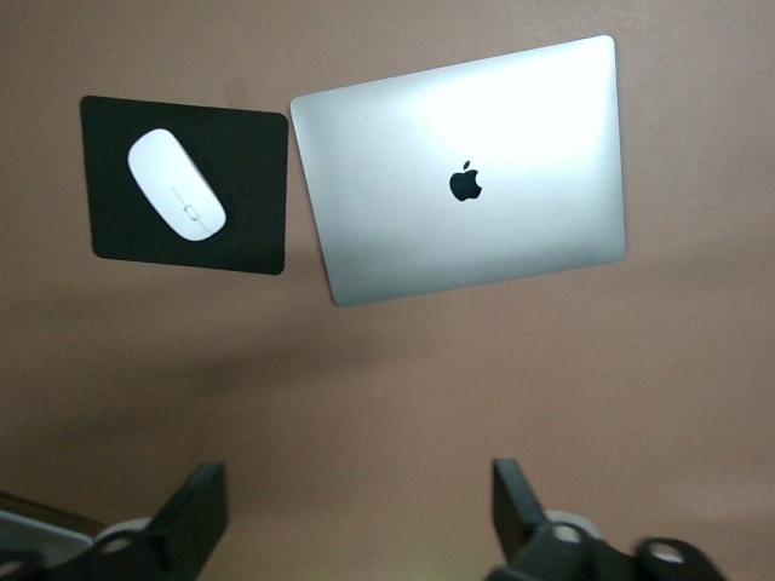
**what move, relative to the hand itself, reaches the laptop at x=466, y=174**
Right: 0.083 m; up: 0.154 m; forward: 0.308 m

